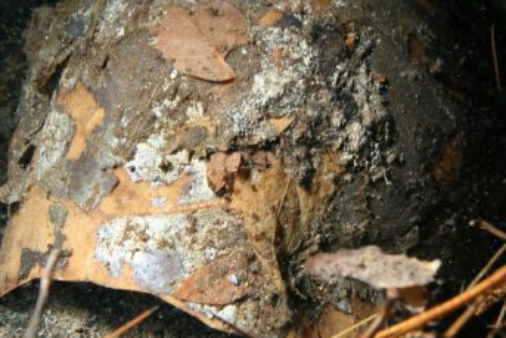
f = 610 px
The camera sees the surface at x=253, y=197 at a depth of 9.6 inches.
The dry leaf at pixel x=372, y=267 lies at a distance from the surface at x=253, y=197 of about 3.4 inches.
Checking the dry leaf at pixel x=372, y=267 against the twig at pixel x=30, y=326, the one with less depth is the twig.
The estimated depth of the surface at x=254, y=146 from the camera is 9.7 inches.
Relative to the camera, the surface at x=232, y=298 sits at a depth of 9.1 inches.
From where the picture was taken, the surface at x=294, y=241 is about 9.7 inches away.
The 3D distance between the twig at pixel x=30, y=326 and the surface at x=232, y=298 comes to 4.2 inches.
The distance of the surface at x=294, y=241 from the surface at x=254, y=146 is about 1.6 inches.
